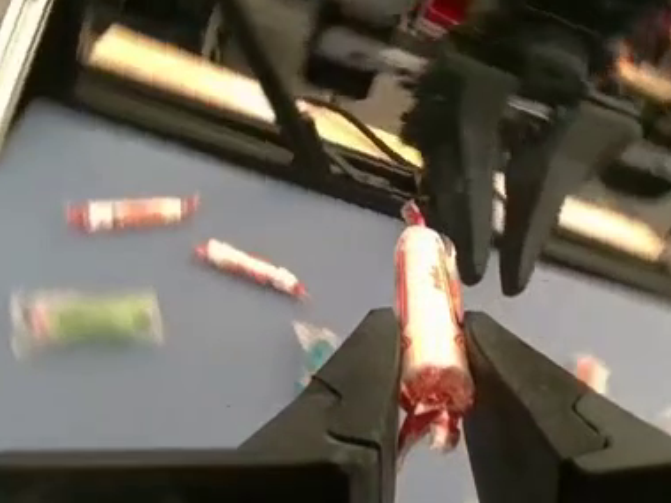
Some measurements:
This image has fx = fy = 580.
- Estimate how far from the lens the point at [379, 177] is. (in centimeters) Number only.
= 53.5
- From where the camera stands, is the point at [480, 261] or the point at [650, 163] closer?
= point at [480, 261]
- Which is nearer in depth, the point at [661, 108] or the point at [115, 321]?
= point at [661, 108]
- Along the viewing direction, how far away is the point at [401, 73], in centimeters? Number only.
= 23.1
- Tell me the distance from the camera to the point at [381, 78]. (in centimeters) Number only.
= 23.7
